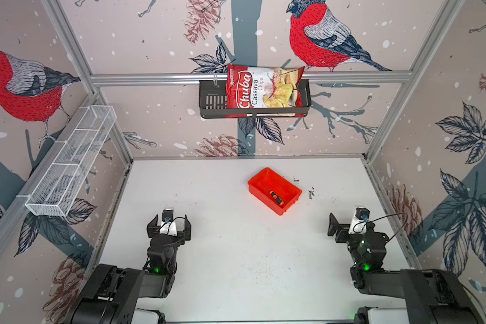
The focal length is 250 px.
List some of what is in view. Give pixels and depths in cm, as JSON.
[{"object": "red cassava chips bag", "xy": [248, 86], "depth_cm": 89.0}, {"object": "white wire mesh shelf", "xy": [54, 195], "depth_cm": 70.7}]
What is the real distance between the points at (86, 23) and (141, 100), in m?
0.297
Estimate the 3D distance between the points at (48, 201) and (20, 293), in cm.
24.3
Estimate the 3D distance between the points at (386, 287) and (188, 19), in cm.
95.7
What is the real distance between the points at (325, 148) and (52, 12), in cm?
117.3
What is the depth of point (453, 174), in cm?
78.0
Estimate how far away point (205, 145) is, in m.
1.229
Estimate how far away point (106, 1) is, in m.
0.777
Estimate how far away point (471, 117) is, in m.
0.713
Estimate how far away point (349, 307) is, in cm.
80.6
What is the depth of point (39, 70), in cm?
73.6
